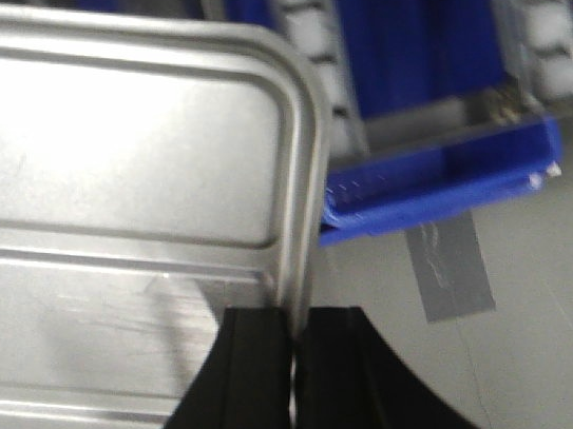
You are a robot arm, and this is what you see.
Looking at the spot at pixel 104,95 and the spot at pixel 381,420, the camera sits closer to the spot at pixel 381,420.
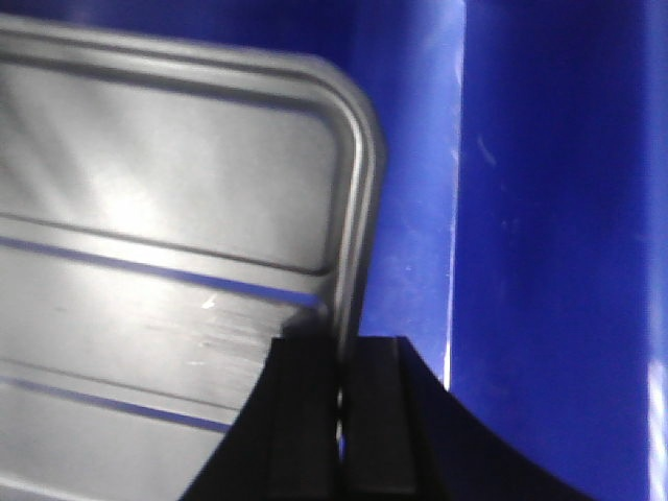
Looking at the tray @ 158,209 and the spot at pixel 651,239, the camera sits closer to the tray @ 158,209.
